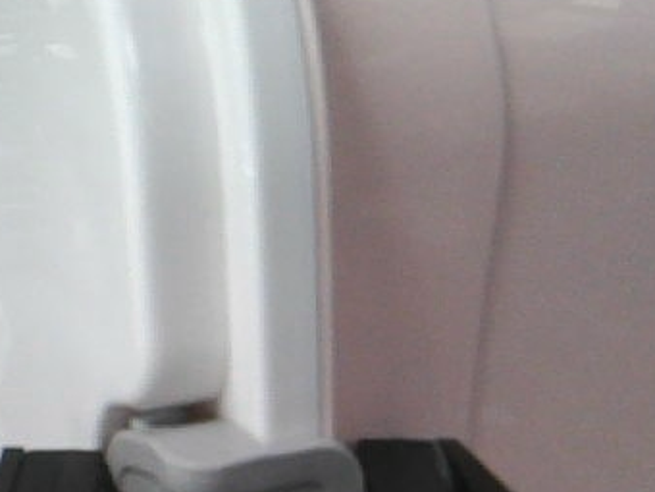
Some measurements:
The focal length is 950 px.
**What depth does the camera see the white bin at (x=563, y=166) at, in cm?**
The camera is 12.4 centimetres from the white bin at (x=563, y=166).

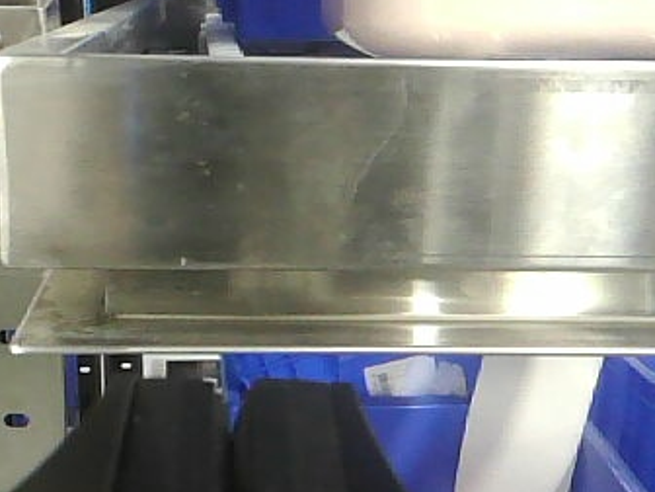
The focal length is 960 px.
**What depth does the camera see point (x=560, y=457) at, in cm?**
The camera is 103.2 centimetres from point (x=560, y=457).

